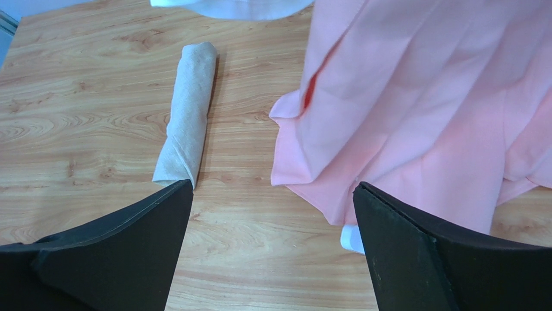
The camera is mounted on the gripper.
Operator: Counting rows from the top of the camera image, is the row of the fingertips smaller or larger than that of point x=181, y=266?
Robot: smaller
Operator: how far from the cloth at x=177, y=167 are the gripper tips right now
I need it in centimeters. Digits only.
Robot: 29.3
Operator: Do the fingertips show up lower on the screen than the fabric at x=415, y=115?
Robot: yes
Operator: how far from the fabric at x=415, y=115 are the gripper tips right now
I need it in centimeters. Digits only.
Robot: 26.0
